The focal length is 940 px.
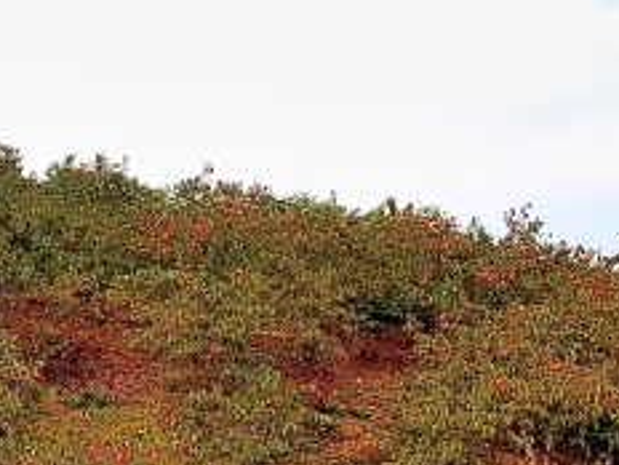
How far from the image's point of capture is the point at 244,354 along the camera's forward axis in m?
21.9

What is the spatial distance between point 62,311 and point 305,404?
1131cm

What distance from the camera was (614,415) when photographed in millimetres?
14726

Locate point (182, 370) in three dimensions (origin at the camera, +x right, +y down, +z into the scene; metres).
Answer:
(-3.10, 3.38, 22.99)

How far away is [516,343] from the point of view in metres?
17.2

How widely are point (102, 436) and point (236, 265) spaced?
8257mm

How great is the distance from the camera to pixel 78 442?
1720 cm

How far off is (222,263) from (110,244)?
334cm

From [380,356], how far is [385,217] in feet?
14.3

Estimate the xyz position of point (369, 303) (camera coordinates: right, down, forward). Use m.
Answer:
(1.64, 2.11, 28.55)

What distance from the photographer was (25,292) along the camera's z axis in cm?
2773

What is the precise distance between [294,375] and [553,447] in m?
9.77

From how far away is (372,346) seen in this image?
99.5ft

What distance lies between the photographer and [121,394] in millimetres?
22671

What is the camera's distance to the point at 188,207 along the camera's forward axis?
30113mm

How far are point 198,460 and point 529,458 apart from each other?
6.20 m

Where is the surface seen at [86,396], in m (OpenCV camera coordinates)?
(-5.29, 3.91, 21.84)

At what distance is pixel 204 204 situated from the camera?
3036 cm
